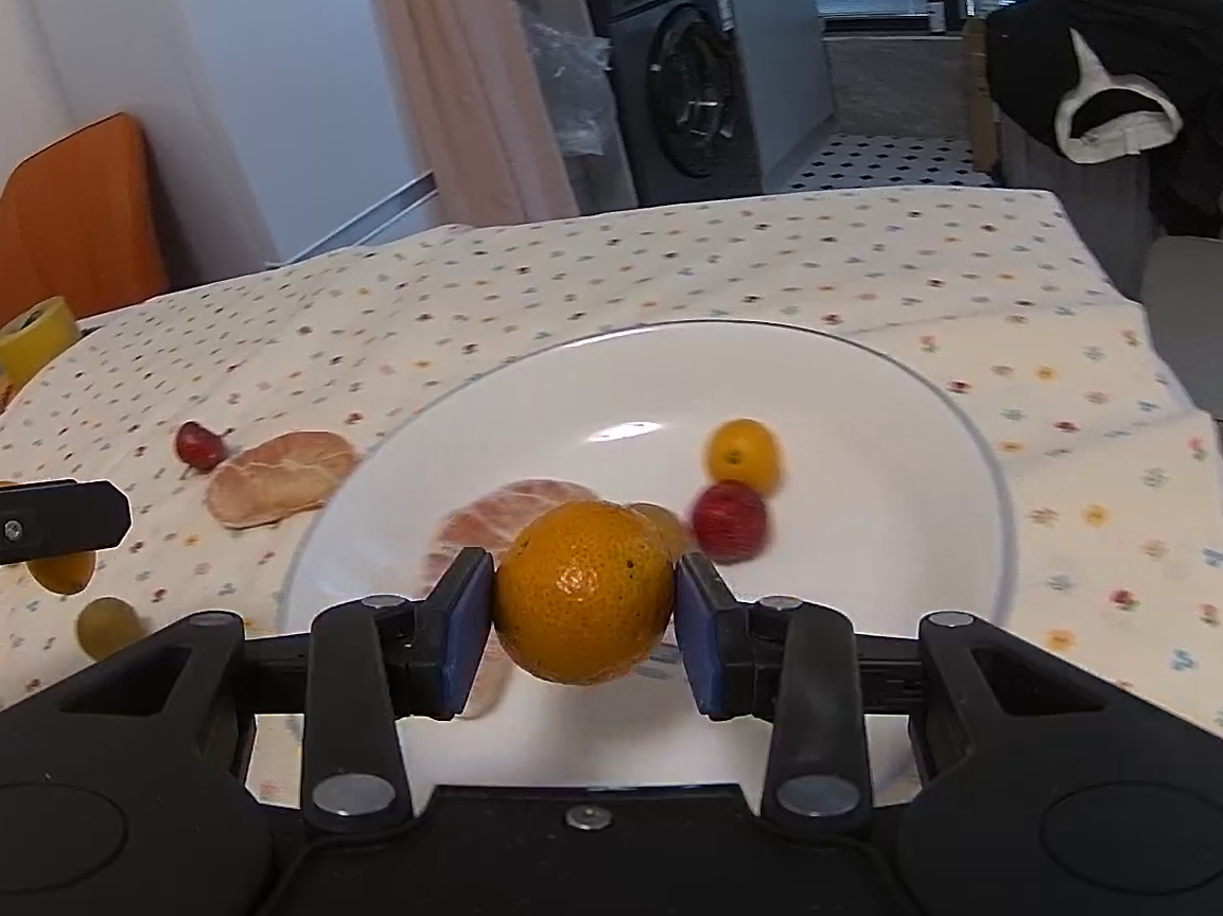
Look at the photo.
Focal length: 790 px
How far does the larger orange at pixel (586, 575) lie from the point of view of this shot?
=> 12.6 centimeters or so.
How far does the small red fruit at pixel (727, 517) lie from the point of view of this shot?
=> 22.5 centimeters or so.
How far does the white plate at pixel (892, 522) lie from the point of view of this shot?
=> 21.5 centimeters or so.
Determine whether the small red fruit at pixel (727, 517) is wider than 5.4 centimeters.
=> no
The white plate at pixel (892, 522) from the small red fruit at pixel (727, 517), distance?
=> approx 4.9 centimeters
